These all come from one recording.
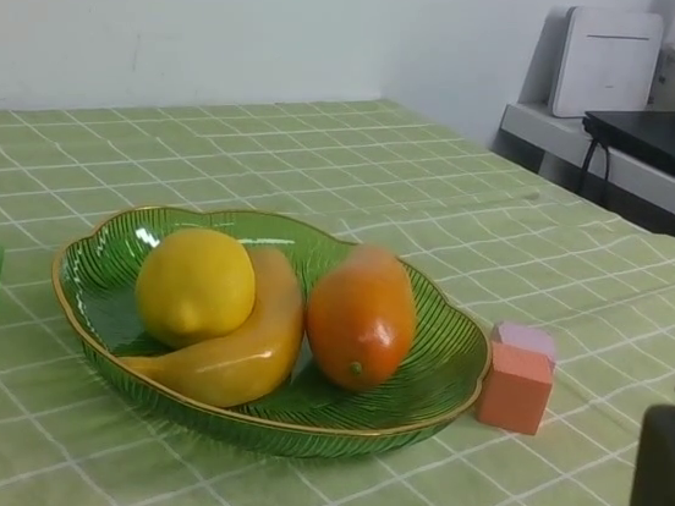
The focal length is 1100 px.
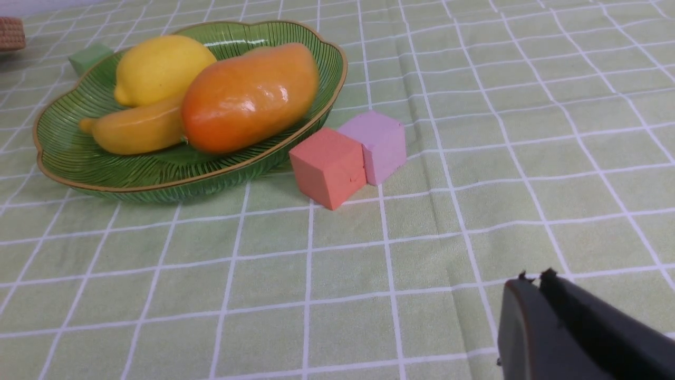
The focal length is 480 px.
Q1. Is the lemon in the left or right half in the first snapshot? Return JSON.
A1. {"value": "left"}

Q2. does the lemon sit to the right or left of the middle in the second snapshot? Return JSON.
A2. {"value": "left"}

